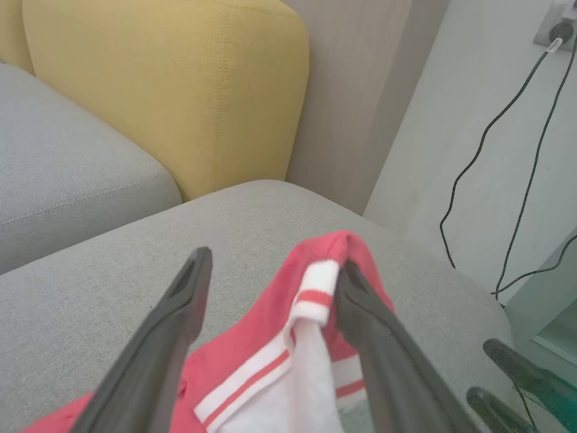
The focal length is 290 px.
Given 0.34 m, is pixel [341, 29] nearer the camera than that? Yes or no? no
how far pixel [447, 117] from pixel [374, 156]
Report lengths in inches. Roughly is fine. It comes to 9 in.
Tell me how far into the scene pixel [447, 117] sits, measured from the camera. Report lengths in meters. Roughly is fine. 0.85 m, roughly.
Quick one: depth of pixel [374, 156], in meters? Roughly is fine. Its depth is about 0.85 m.
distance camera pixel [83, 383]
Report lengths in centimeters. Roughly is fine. Pixel [83, 383] sits about 21 cm away.
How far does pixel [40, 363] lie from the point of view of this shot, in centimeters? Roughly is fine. Somewhere near 22 cm.
